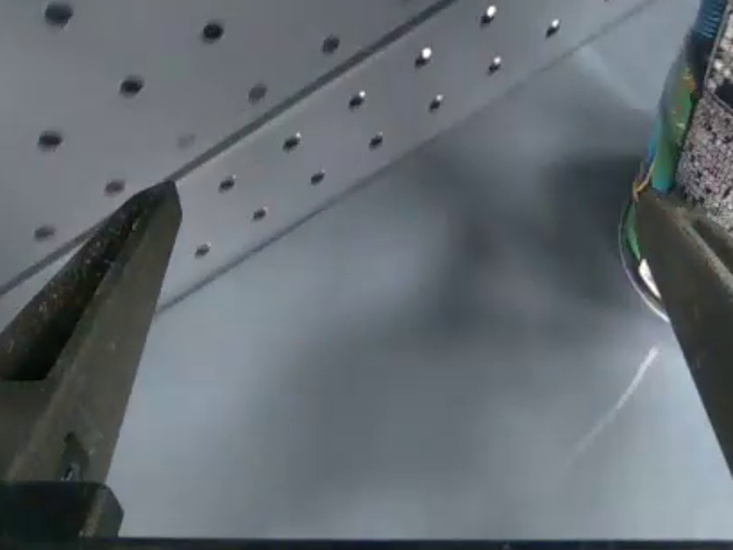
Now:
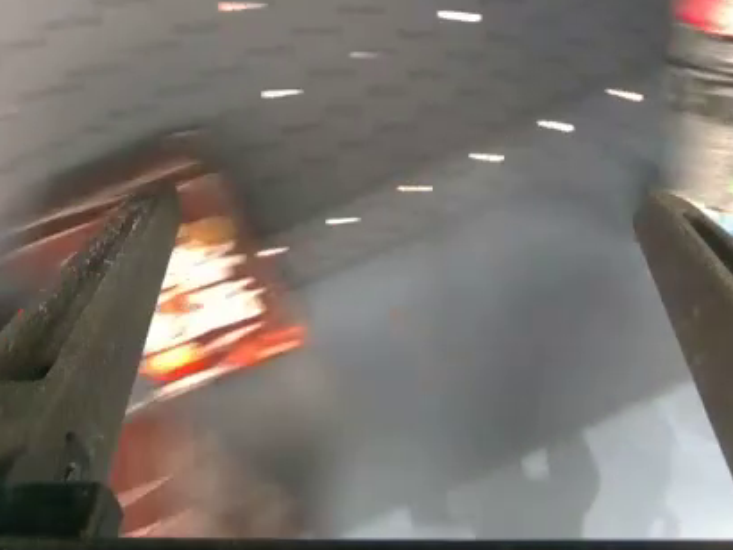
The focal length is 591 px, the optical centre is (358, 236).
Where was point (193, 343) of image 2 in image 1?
out of view
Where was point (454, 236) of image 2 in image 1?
[264, 282]
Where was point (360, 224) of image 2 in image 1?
hidden
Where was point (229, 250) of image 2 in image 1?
out of view
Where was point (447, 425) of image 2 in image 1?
out of view
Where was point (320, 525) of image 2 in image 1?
out of view
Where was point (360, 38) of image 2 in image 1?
out of view
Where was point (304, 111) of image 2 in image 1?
out of view
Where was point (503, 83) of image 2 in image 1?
out of view
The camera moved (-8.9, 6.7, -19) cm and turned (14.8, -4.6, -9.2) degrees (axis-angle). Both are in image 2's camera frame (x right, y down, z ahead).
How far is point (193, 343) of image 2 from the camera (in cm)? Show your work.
In image 1: out of view, so can't triangulate
Depth by eye ≈ 33.6 cm
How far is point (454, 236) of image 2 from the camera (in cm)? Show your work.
In image 1: (264, 282)
Lens distortion: small
With the camera's turn undone = (264, 282) rotated by (-14.8, 4.6, 9.2) degrees = (290, 428)
Parallax in y = 428 − 236 = 192 px
Pixels from centre = 428 − 236 = 192 px
Depth = (focal length × move down − pixels from centre × move ahead) ÷ parallax = (591 × 6.7 − 192 × (-19)) ÷ 192 = (3959.7 − (-3648)) ÷ 192 = 7607.7 ÷ 192 = 39.6 cm
